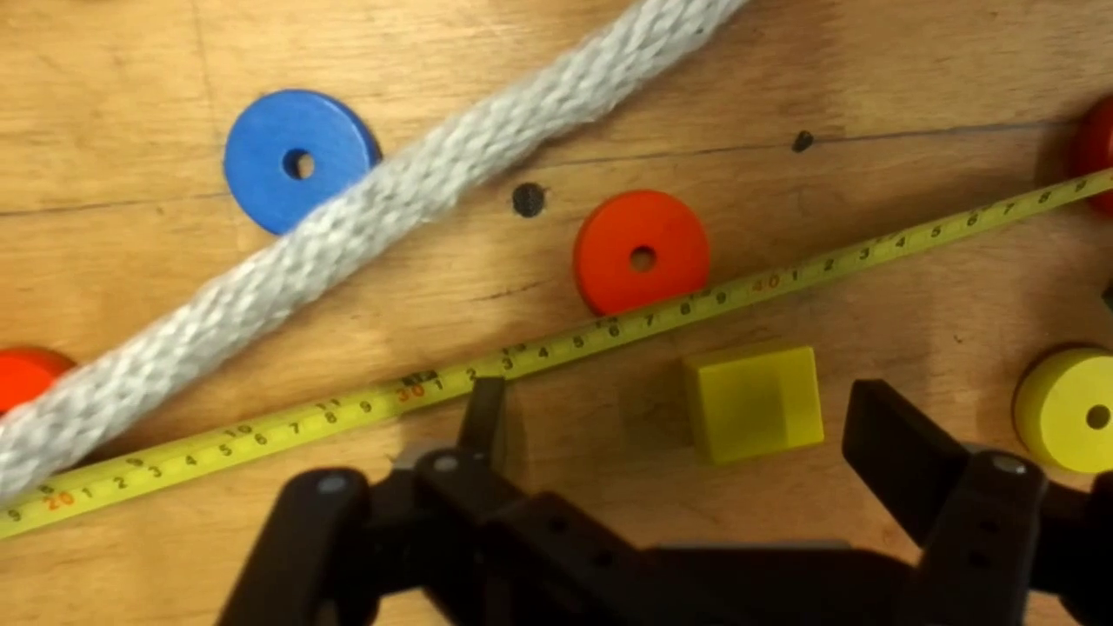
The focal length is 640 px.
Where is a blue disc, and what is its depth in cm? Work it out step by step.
Pixel: (273, 131)
Edge pixels: (232, 195), (349, 109)
Apparent size = sqrt((349 - 232)^2 + (195 - 109)^2) = 145 px
Actual size: about 3.7 cm
Depth = focal length * actual size / apparent size = 640 * 3.7 / 145 = 16.3 cm
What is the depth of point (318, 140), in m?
0.160
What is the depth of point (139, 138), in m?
0.167
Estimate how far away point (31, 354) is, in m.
0.169
